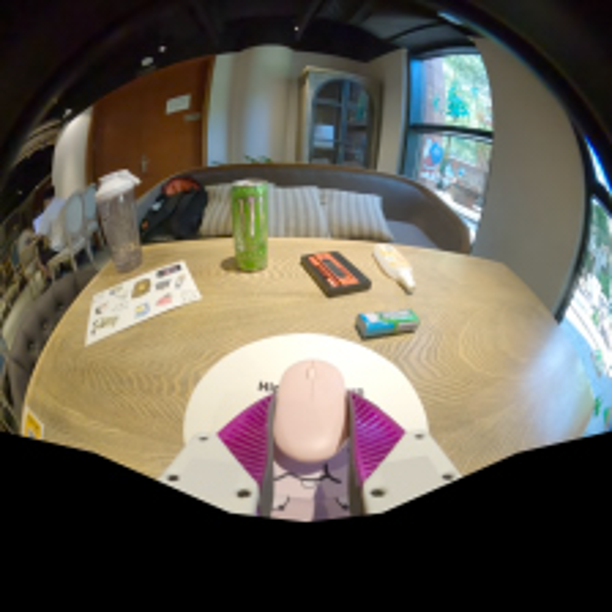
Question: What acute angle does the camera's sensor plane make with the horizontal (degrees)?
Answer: 52

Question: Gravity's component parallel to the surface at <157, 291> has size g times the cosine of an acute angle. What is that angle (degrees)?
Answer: 89

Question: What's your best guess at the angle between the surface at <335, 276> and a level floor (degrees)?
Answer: 2

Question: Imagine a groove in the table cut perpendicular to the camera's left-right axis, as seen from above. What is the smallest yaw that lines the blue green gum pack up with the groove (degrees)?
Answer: 75

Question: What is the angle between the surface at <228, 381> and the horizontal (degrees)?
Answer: 0

